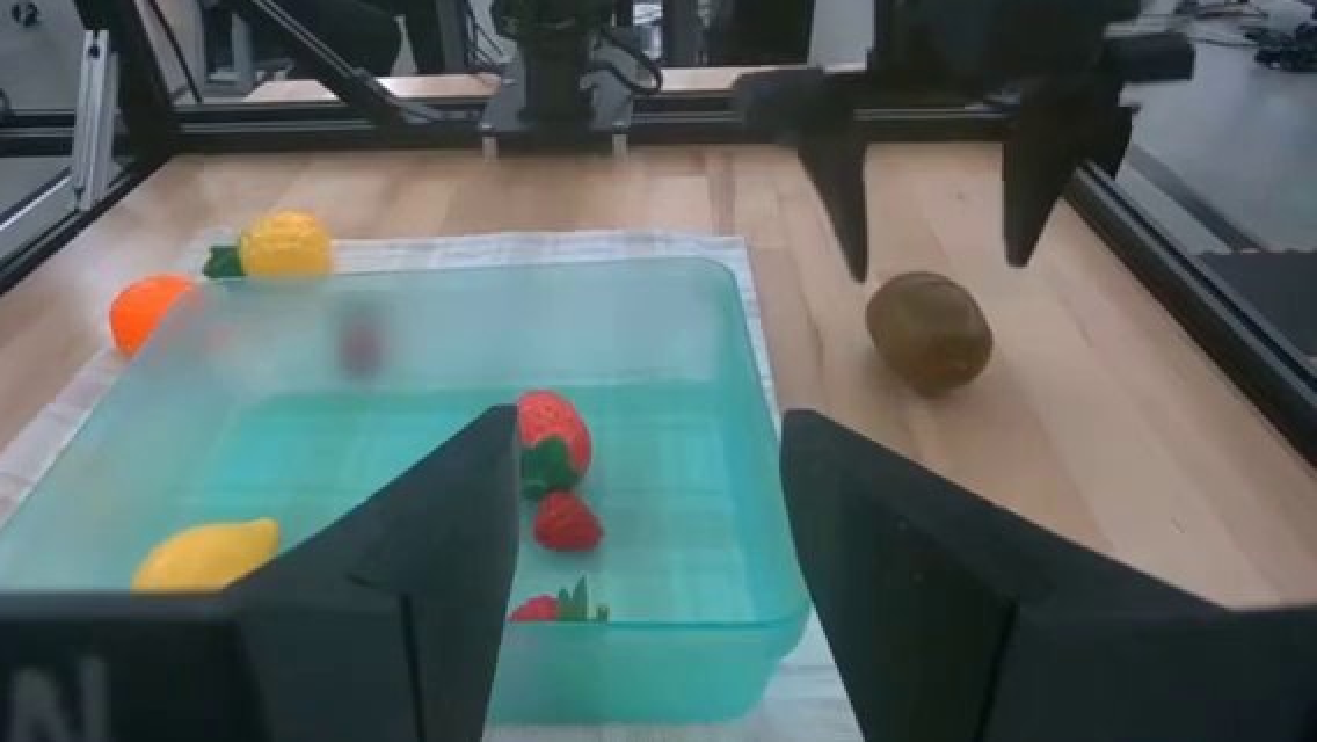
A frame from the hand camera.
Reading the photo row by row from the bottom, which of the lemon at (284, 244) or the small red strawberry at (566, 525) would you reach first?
The small red strawberry
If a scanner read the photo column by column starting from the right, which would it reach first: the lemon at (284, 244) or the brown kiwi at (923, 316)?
The brown kiwi
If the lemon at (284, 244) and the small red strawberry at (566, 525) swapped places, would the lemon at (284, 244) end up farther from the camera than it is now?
No
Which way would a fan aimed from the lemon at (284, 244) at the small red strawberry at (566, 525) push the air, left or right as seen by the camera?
Right
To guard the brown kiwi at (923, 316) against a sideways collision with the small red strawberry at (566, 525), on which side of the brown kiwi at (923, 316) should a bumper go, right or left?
Left
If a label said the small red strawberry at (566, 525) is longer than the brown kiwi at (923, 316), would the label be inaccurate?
Yes
